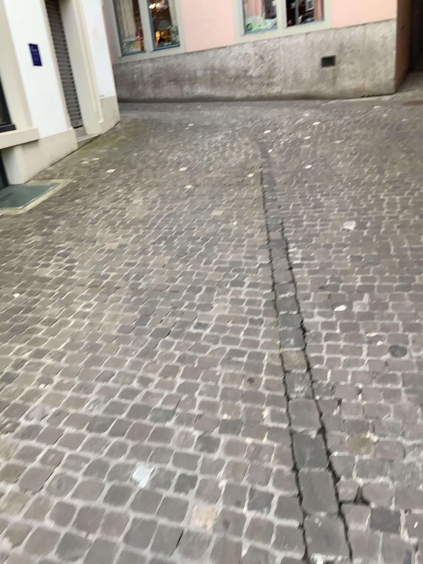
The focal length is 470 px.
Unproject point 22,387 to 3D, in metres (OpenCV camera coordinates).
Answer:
(-0.91, 0.54, 2.27)

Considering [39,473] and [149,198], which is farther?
[149,198]

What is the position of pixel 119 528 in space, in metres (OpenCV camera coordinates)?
(-0.31, 0.84, 1.57)

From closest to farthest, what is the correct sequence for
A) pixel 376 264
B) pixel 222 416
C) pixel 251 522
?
pixel 251 522, pixel 222 416, pixel 376 264

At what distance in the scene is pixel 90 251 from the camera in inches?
146

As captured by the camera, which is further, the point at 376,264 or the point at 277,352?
the point at 376,264

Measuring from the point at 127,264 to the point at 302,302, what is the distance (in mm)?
1323

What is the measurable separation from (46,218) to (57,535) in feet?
11.3

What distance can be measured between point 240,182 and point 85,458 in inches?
142

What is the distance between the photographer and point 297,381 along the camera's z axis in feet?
7.11

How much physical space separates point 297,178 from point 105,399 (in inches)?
133

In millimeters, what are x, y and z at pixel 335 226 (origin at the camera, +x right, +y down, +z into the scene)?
(961, -378, 3641)

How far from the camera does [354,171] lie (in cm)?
471

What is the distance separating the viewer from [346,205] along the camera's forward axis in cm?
400

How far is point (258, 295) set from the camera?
2887 millimetres

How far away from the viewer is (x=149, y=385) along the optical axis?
2217 millimetres

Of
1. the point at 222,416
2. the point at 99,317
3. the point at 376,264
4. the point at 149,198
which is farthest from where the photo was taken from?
the point at 149,198

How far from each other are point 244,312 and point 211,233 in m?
1.23

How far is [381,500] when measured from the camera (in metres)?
1.58

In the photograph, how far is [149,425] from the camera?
1.99 m

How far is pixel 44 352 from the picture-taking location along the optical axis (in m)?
2.53

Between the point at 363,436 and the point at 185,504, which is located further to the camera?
the point at 363,436

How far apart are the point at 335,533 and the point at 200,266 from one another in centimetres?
203
